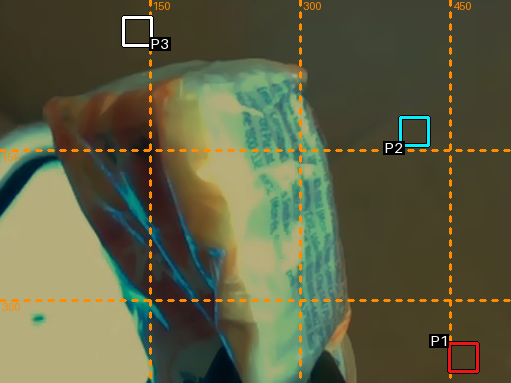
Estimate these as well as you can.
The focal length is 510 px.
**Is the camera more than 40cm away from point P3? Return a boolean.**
false

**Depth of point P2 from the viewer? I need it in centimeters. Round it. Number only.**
21

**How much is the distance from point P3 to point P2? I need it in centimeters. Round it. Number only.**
13

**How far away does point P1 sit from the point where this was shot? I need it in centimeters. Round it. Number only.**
27

